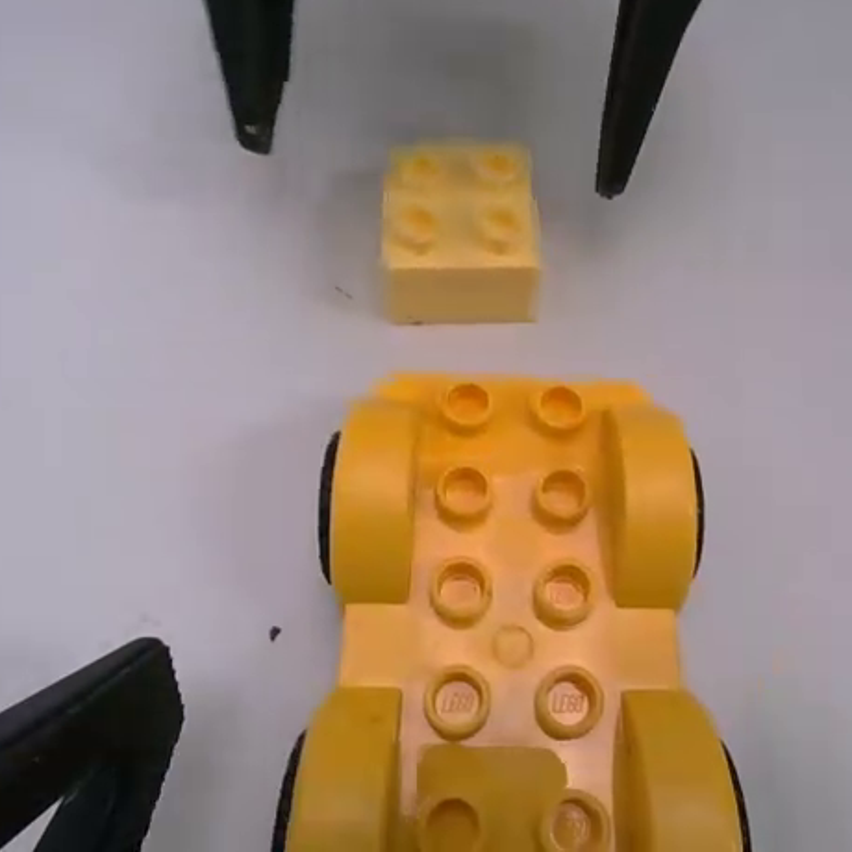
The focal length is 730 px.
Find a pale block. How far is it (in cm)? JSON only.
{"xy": [462, 243], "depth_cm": 14.7}
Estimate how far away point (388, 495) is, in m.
0.106
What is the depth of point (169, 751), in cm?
9.3
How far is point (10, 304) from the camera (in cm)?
15.4
